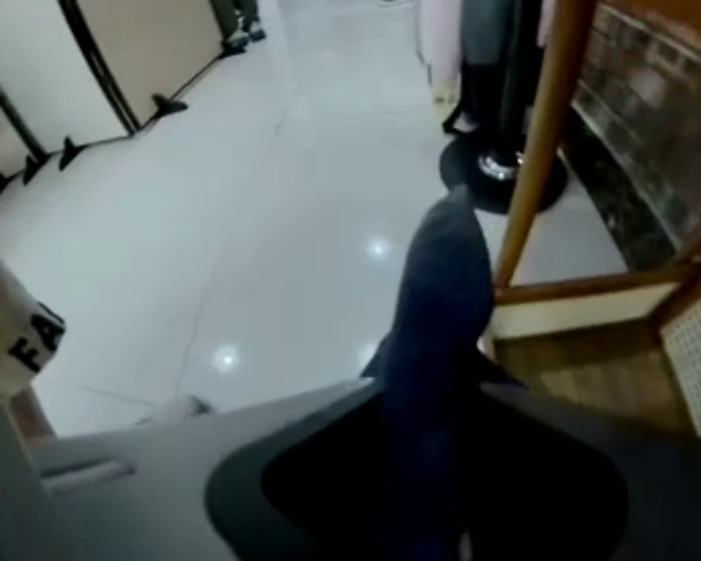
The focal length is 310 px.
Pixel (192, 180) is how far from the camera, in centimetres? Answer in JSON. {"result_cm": 83.6}
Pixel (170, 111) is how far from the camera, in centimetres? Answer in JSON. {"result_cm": 117.9}
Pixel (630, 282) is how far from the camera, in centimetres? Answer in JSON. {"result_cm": 24.5}
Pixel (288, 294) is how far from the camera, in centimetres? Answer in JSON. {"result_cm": 56.4}
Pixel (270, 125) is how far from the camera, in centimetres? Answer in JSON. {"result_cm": 92.6}
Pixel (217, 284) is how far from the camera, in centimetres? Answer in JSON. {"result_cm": 61.0}
